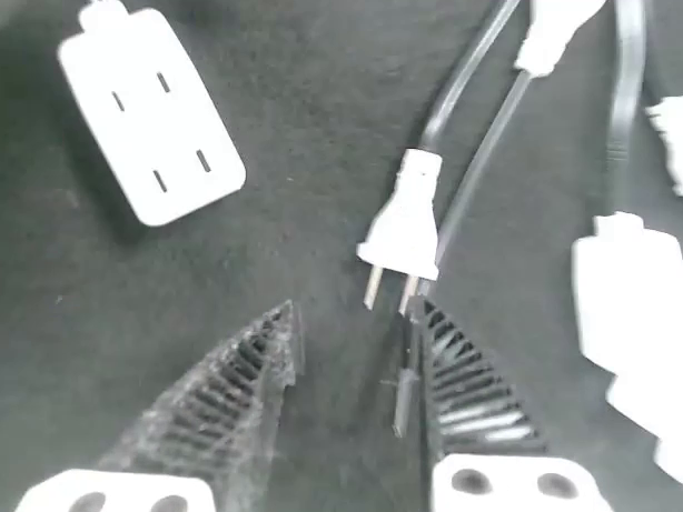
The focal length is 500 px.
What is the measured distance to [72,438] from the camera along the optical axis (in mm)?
156

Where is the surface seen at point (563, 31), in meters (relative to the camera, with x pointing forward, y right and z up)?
(0.176, 0.077, 0.078)

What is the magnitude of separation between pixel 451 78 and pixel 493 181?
0.040 metres

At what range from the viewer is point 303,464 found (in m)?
0.180

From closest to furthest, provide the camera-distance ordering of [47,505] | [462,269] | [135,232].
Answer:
[47,505], [135,232], [462,269]

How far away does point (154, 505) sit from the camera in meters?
0.071

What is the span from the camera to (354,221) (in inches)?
6.72

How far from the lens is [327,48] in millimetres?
159

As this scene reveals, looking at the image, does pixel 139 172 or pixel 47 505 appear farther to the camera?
pixel 139 172

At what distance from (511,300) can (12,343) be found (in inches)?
6.57

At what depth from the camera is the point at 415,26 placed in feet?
0.546

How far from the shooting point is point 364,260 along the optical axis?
17.4cm

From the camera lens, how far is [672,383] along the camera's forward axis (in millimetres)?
204

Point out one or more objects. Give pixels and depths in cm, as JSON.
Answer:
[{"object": "socket", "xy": [151, 111], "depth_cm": 13.5}]

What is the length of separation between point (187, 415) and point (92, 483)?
0.067 feet

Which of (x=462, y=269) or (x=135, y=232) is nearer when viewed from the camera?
(x=135, y=232)

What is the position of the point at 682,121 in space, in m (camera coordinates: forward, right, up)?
(0.194, 0.131, 0.052)

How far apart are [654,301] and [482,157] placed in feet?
0.288
